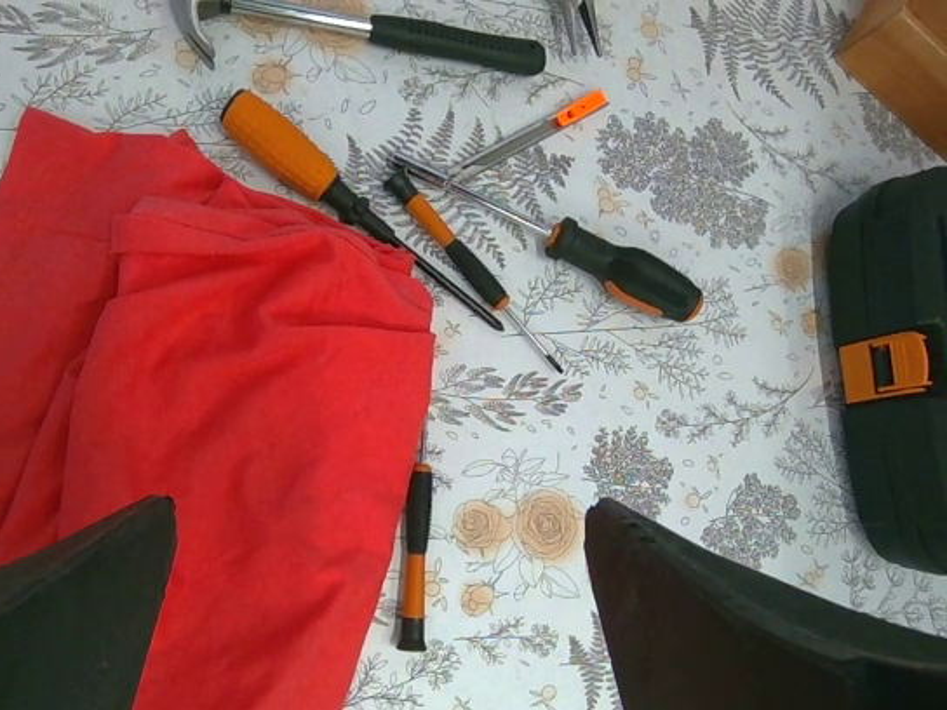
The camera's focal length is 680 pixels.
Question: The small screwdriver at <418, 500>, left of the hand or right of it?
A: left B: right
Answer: B

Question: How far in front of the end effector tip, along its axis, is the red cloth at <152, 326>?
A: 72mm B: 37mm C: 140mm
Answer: C

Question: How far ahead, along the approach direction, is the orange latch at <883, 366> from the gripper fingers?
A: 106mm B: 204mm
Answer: B

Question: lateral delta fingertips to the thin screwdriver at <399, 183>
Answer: 7mm to the right

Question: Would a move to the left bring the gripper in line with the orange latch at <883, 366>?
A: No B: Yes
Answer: A

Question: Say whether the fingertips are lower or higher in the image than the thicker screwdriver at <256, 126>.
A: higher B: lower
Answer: B

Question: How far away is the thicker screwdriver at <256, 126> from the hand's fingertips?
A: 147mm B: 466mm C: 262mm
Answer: C

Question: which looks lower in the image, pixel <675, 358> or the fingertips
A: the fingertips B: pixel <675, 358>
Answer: A

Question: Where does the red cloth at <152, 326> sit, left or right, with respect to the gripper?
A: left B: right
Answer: A

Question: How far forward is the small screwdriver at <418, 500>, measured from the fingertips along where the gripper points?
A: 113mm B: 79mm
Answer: A

